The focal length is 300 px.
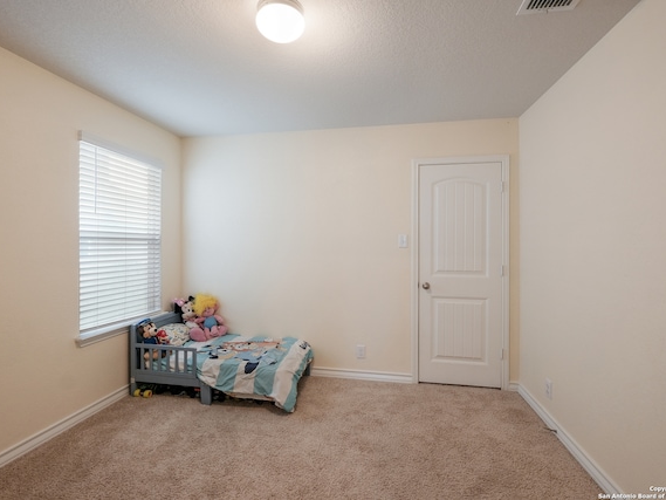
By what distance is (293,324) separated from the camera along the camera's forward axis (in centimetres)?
309

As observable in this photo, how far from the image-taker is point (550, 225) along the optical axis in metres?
2.24

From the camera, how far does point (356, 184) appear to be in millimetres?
2991

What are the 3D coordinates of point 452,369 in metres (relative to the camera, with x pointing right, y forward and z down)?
(1.10, 2.86, 1.11)

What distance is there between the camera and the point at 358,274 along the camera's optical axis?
9.83 ft

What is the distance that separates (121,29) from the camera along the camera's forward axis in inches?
61.7

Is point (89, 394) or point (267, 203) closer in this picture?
point (89, 394)

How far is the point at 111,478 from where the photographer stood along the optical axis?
5.31 feet

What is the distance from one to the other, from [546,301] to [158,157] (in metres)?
3.60

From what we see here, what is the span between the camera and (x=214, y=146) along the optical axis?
3182 millimetres

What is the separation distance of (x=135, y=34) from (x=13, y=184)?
116 centimetres

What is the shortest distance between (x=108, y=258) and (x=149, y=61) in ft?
4.98

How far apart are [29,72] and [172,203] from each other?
1.45m

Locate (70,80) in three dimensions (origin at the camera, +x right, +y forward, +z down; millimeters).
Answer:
(-1836, 2060, -1186)

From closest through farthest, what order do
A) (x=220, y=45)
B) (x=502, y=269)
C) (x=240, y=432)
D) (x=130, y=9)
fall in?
(x=130, y=9), (x=220, y=45), (x=240, y=432), (x=502, y=269)

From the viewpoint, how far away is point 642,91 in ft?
4.75

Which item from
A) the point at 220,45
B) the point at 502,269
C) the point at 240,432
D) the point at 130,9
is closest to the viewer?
the point at 130,9

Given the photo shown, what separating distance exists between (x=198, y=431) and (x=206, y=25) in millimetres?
2485

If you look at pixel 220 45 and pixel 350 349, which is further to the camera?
pixel 350 349

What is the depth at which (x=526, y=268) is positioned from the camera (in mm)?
2631

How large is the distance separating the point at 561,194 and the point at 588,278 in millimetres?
612

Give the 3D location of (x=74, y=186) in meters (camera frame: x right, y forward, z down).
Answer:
(-1.85, 2.10, -0.45)

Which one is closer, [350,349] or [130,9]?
[130,9]
